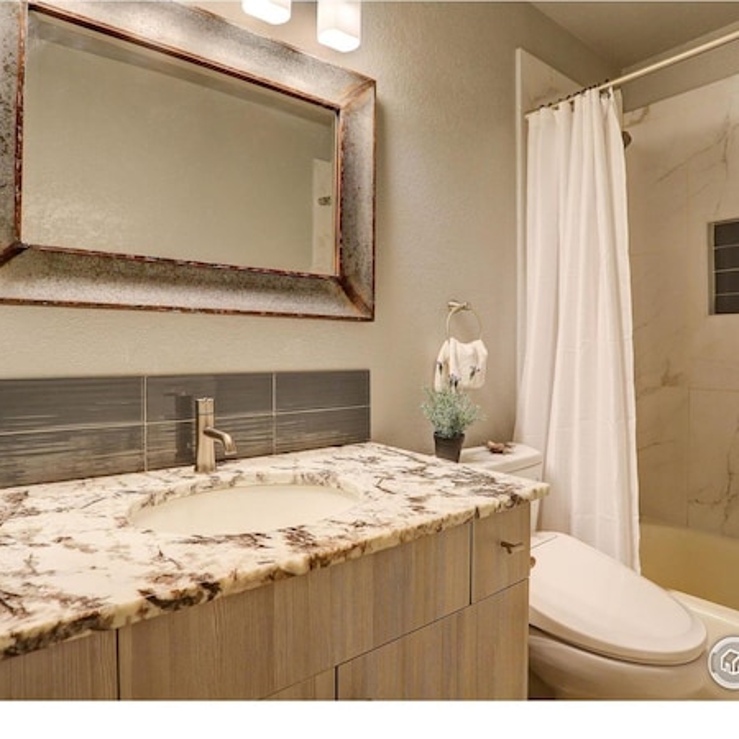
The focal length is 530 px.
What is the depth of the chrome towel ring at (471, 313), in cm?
171.9
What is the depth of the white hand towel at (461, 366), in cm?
159.4
